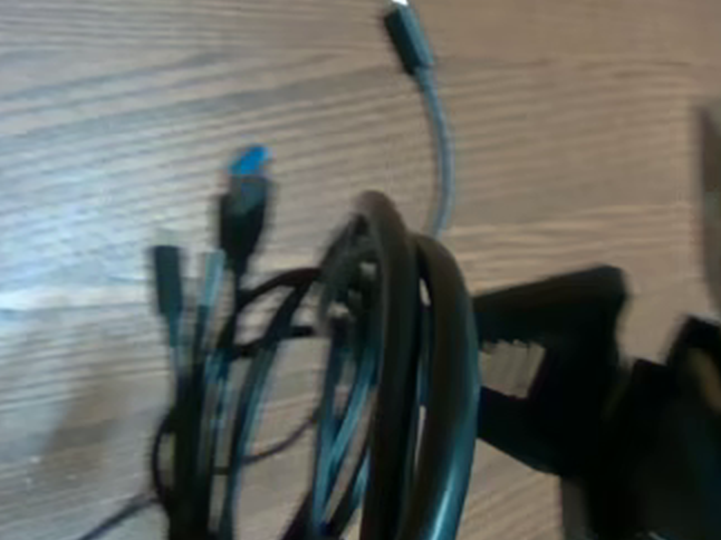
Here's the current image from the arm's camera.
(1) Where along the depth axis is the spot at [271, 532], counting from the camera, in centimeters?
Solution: 41.3 cm
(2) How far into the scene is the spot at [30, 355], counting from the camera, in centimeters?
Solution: 36.5 cm
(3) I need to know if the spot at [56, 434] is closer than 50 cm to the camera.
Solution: yes
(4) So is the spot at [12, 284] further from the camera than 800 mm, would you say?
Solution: no
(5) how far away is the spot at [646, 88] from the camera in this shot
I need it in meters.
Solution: 0.621 m
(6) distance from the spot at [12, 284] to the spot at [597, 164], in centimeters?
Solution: 43.1 cm
